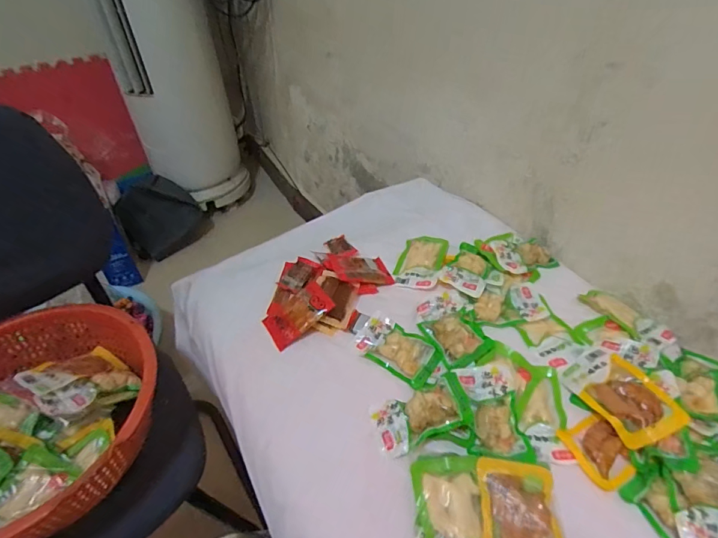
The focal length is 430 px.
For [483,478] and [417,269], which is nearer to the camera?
[483,478]

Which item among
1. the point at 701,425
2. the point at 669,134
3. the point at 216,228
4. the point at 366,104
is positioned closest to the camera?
the point at 701,425

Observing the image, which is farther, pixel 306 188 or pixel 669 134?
pixel 306 188

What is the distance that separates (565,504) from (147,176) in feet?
5.516

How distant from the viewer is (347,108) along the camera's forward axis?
4.121ft

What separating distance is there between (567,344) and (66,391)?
733 mm

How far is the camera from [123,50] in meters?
1.368

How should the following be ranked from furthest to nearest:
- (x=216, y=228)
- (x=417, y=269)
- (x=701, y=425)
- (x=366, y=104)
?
(x=216, y=228)
(x=366, y=104)
(x=417, y=269)
(x=701, y=425)

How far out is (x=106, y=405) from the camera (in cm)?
63.4

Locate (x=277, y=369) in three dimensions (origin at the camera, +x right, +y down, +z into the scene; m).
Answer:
(-0.117, 0.145, 0.621)

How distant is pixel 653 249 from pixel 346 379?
1.658 ft

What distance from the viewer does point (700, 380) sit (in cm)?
55.1

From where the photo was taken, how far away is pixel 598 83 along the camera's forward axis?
631mm

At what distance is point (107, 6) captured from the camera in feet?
4.223

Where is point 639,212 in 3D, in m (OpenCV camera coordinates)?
(0.426, -0.085, 0.653)

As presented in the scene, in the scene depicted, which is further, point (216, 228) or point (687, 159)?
point (216, 228)

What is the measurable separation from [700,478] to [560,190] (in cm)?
46.1

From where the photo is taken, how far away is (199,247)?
65.67 inches

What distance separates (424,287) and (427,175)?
15.18 inches

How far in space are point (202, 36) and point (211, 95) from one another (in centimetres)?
20.3

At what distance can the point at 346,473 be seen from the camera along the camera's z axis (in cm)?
52.4

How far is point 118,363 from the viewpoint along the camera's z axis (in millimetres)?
707

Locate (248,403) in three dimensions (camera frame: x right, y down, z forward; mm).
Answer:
(-153, 186, 594)
